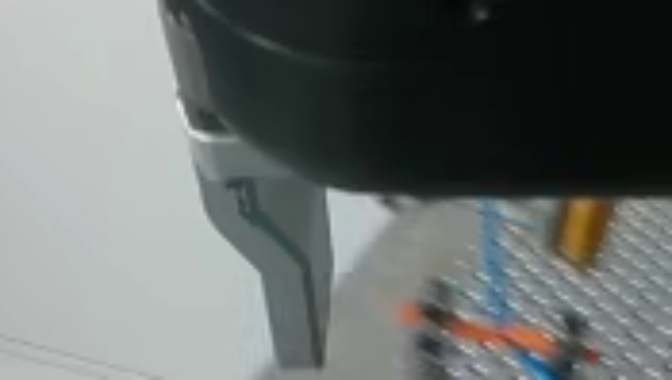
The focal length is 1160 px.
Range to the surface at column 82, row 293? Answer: Looks like 1.60m.
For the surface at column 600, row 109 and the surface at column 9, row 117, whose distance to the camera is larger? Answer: The surface at column 9, row 117 is the farther one.
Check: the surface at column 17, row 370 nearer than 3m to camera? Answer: yep
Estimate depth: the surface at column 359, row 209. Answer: I'd say 1.36m.
